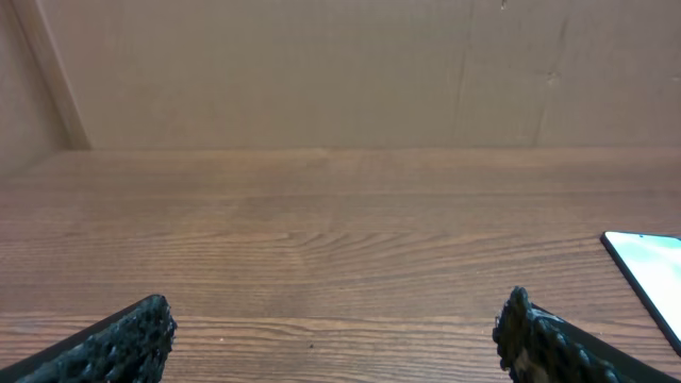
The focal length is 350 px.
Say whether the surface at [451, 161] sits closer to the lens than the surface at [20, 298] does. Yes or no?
No
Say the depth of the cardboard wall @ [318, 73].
57.0 cm
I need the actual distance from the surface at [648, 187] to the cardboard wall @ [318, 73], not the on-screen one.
51.0 cm
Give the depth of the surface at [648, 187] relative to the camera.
47.5 cm
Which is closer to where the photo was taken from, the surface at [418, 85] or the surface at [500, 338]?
The surface at [500, 338]
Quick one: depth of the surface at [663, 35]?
52.1 cm
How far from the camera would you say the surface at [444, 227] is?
41.0 cm
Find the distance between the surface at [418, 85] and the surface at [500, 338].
52.5 cm
